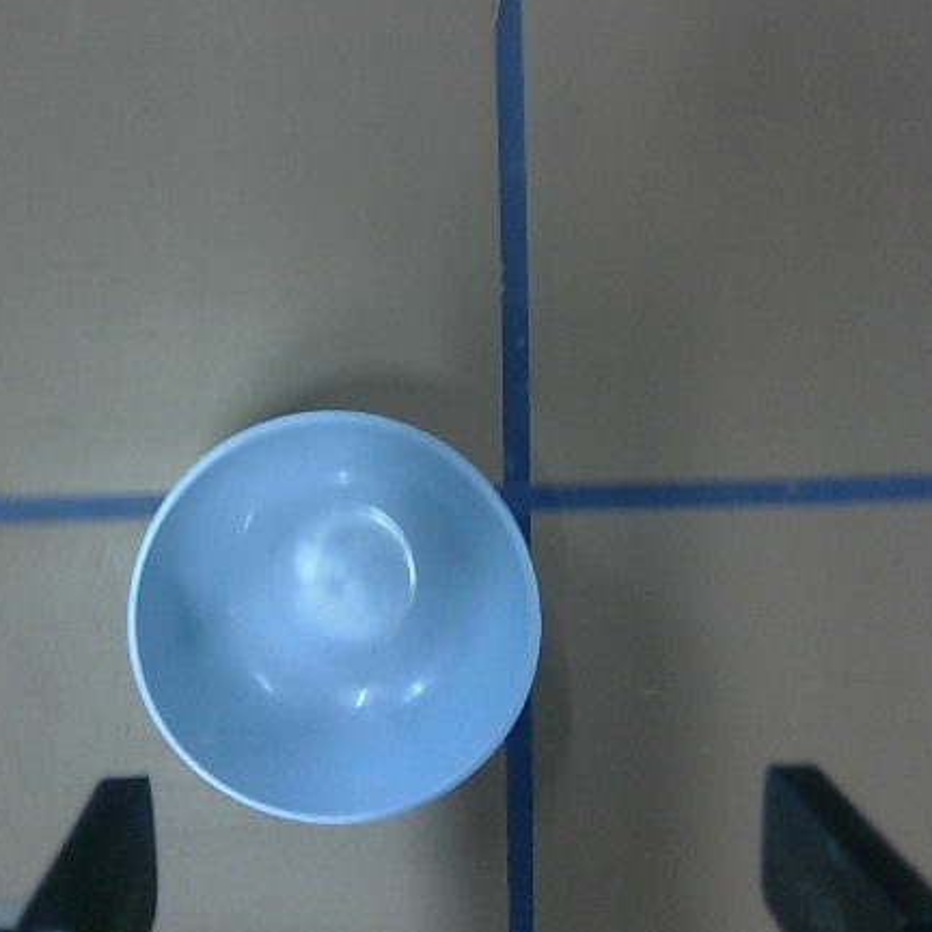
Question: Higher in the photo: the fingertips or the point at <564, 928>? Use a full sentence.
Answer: In the photo, the fingertips appear higher than the point at <564, 928>.

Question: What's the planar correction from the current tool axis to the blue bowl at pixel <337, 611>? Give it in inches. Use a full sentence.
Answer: The alignment correction needed for the blue bowl at pixel <337, 611> in the gripper's own frame is 1.0 inches to the left and 0.8 inches down.

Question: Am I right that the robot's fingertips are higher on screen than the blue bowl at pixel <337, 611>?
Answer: No.

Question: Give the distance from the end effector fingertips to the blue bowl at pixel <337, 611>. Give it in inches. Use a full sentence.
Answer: The blue bowl at pixel <337, 611> sits 6.9 inches from the gripper's fingertips.

